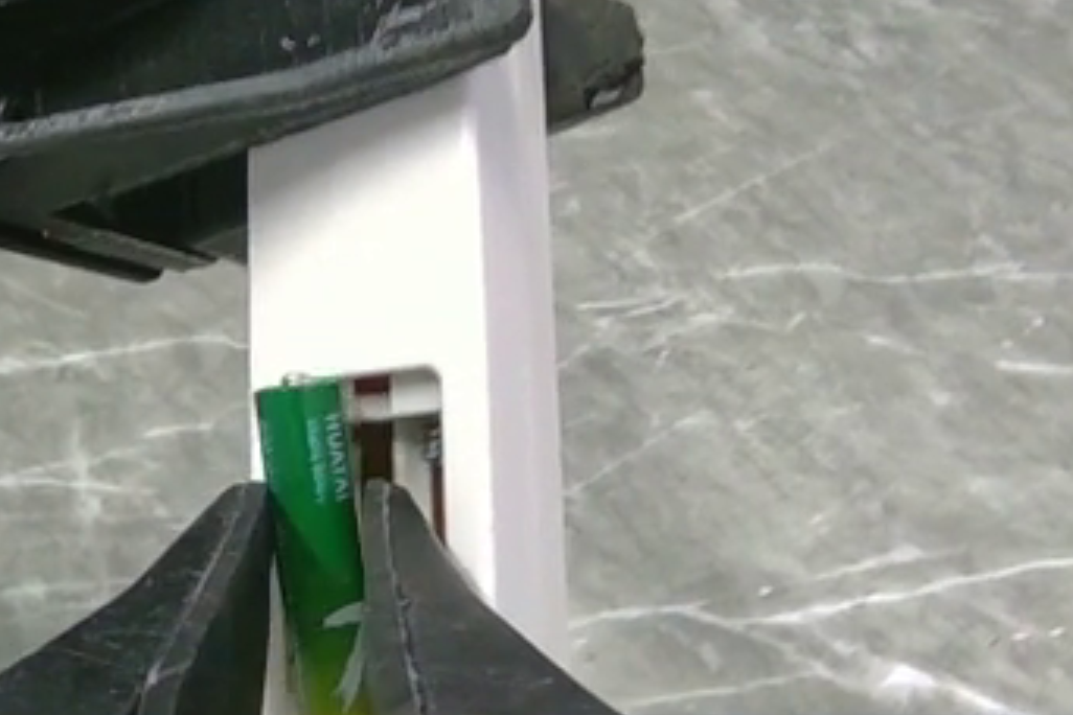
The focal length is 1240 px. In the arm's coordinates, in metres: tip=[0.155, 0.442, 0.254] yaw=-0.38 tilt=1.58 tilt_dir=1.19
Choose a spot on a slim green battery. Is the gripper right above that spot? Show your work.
Slim green battery: pixel (305, 415)
Where the gripper would land: (315, 513)
Error right in the image ≈ 0.002 m
Error up in the image ≈ 0.004 m
Image right, in the arm's axes = (cos(yaw), sin(yaw)) = (cos(-0.38), sin(-0.38)) = (0.929, -0.371)
Image up, in the arm's axes = (-sin(yaw), cos(yaw)) = (0.371, 0.929)
Move = error right × image right + error up × image up = 0.002 × (0.929, -0.371) + 0.004 × (0.371, 0.929) = (0.003, 0.003) m
Goal = tip + move = (0.155, 0.442) + (0.003, 0.003) = (0.158, 0.445) m
Distance to move = √(0.003² + 0.003²) = 0.004 m
Lined up (within 0.02 m)? 0.004 < 0.02, so yes
